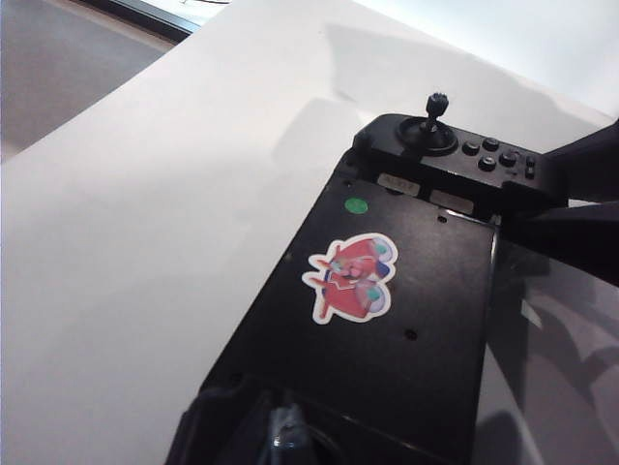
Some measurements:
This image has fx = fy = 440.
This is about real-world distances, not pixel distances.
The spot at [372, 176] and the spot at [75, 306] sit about 13.6 cm from each other.
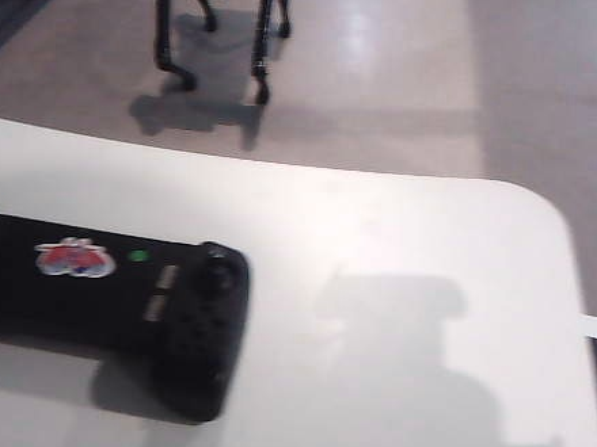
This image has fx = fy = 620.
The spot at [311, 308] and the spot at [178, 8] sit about 217.9 cm from each other.
